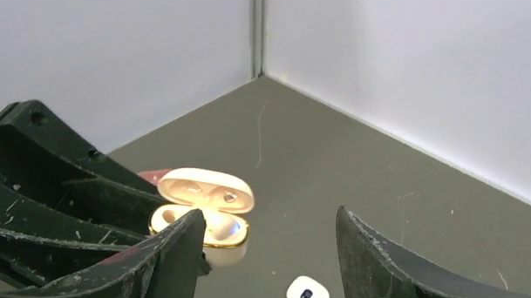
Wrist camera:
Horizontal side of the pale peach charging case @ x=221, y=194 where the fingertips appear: right
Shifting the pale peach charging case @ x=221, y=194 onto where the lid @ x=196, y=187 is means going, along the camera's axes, 1.4cm left, 0.4cm up and 0.1cm back.
